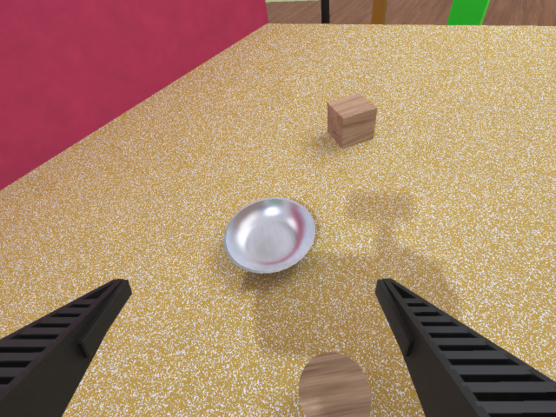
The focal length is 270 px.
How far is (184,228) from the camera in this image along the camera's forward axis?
0.35 m

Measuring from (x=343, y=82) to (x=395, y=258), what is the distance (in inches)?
16.37

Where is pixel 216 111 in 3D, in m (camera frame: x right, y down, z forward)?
(-0.126, -0.200, 0.555)

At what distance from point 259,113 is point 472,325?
0.46m

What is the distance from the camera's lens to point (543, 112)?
0.40 m

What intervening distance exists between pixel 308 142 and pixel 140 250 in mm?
292

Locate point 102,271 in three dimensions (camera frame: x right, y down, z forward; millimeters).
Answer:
(-215, 77, 329)

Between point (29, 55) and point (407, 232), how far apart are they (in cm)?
65.8

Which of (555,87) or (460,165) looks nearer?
(460,165)

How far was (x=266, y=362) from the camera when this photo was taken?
0.773 ft

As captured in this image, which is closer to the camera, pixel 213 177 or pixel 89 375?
pixel 89 375

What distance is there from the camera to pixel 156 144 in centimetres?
50.5

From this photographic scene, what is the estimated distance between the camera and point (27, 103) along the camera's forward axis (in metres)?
0.48

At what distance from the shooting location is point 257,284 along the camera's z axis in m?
0.29

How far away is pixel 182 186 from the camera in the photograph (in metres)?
0.41

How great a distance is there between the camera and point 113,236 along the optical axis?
0.36 metres

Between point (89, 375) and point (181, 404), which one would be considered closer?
point (181, 404)
